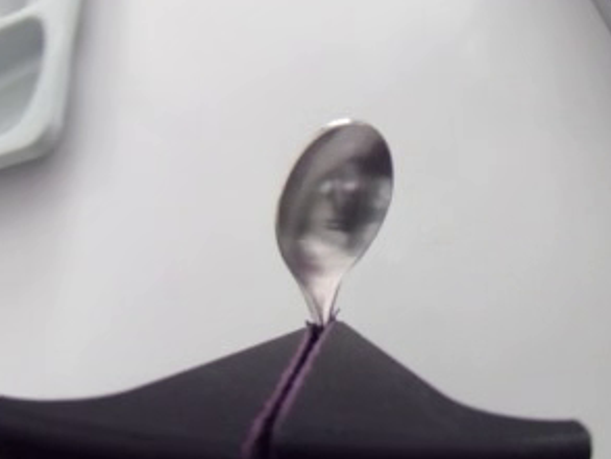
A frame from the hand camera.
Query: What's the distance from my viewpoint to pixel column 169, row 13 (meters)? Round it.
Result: 0.23 meters
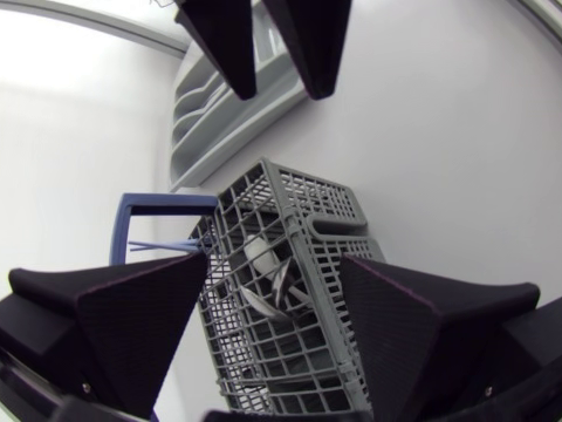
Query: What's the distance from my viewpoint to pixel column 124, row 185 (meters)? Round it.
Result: 0.71 meters
